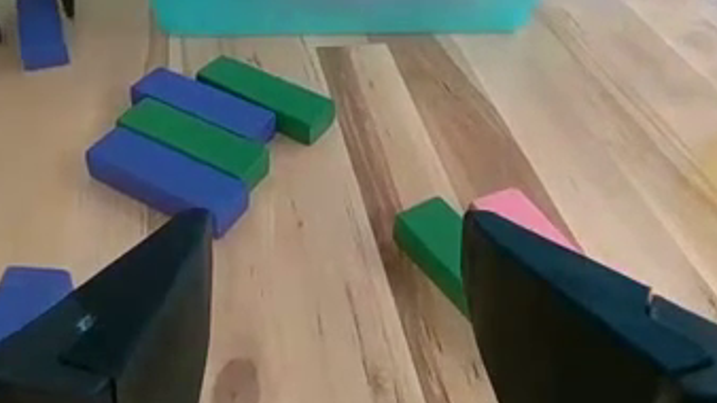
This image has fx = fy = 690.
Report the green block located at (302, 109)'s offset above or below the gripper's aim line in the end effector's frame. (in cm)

6.2 cm down

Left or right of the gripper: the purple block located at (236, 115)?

left

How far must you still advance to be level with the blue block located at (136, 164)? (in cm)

approximately 19.0 cm

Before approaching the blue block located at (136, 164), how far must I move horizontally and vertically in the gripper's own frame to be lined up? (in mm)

80 mm left / 73 mm down

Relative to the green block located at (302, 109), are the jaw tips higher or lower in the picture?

lower

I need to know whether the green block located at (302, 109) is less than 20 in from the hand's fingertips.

yes

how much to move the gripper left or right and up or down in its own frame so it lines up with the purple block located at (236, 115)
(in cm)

3.7 cm left / 6.3 cm down

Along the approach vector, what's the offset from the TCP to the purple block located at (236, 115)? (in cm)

approximately 22.5 cm

